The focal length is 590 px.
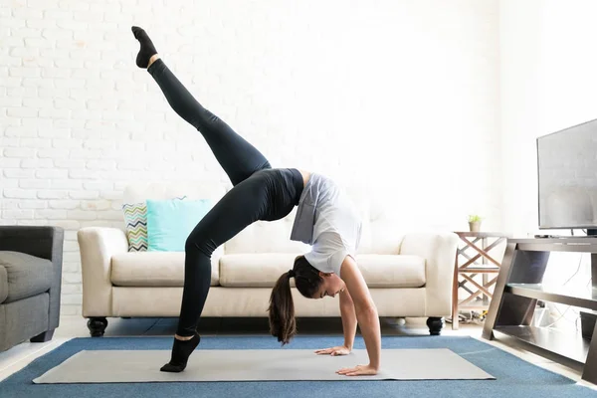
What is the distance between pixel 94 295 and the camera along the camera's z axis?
11.3 feet

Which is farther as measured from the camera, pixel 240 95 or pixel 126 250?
pixel 240 95

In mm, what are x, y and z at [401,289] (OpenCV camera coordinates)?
(621, 543, 3545)

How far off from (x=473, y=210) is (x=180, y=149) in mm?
2371

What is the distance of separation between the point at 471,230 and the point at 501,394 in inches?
85.2

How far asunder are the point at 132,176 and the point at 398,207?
6.79 ft

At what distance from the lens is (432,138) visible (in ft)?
15.6

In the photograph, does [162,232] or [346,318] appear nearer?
[346,318]

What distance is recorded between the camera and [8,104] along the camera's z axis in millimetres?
4469

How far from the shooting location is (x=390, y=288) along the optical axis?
3.54 m

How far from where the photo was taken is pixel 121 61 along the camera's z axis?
457cm

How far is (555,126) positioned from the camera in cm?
410

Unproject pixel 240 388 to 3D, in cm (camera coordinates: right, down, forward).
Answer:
(-22, 72, 222)

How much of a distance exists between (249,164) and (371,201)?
1.84 metres

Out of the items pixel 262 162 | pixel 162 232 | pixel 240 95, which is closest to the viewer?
pixel 262 162

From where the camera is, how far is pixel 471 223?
419 cm

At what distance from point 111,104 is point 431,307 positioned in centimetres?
282

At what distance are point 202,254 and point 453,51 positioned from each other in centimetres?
328

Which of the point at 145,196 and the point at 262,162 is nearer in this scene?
the point at 262,162

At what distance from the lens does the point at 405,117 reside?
474 centimetres

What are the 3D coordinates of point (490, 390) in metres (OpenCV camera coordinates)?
(0.72, 0.72, 2.22)

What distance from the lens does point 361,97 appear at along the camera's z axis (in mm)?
4719

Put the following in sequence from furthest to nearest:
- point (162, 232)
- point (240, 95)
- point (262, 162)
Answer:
point (240, 95), point (162, 232), point (262, 162)
